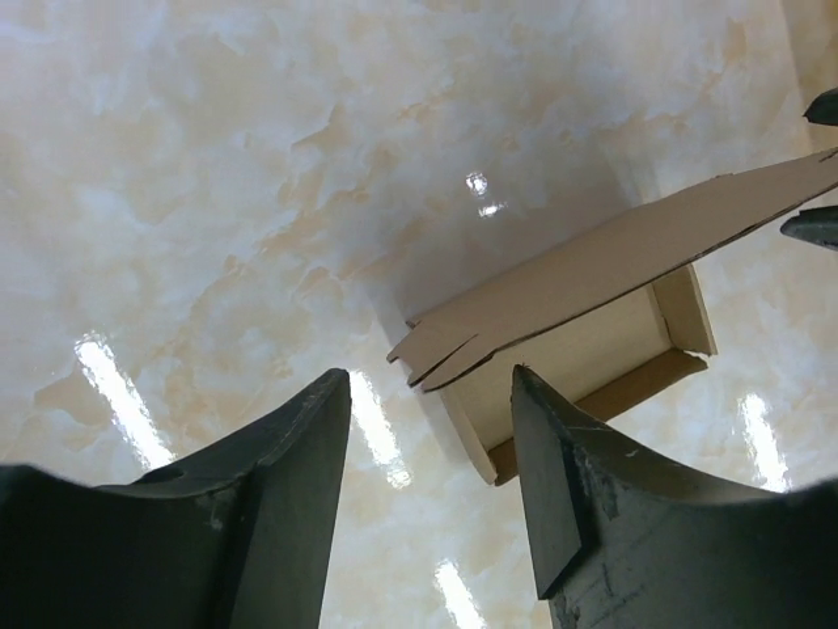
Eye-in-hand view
(1) What forward advance puts the fingertips level with the box near [621, 353]?
Solution: around 8 centimeters
(2) How far left/right must the TCP travel to sit in line with the box near [621, 353]?
Solution: right by 10 centimeters
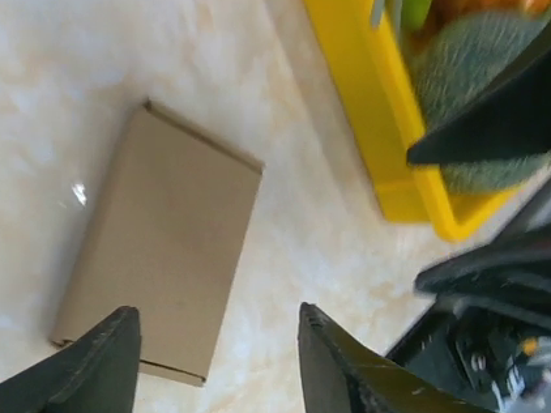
(3) What forward advance puts the fingertips level with the box near [162, 246]?
Solution: around 9 centimeters
(4) How far left/right must the TCP travel to sit in line with the box near [162, 246]?
Solution: left by 3 centimeters
